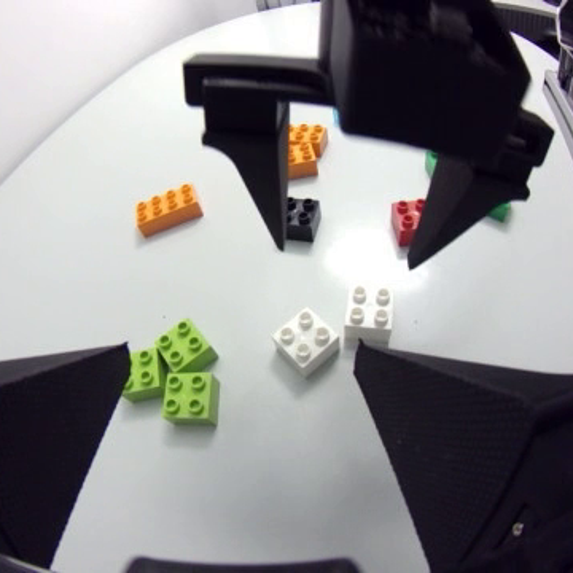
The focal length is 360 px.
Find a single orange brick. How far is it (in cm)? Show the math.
Location: (171, 207)
Endpoints: (136, 222), (198, 197)
Apparent size = sqrt((198 - 136)^2 + (222 - 197)^2) = 67 px
True size: about 6.5 cm
Distance = focal length * true size / apparent size = 360 * 6.5 / 67 = 34.9 cm
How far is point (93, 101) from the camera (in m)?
0.693
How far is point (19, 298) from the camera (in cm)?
34.7
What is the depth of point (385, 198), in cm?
30.1
